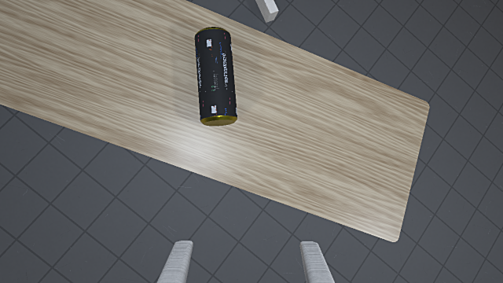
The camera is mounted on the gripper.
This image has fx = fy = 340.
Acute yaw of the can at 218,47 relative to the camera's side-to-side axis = 85°
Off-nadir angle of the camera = 14°
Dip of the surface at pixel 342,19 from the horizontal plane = 0°
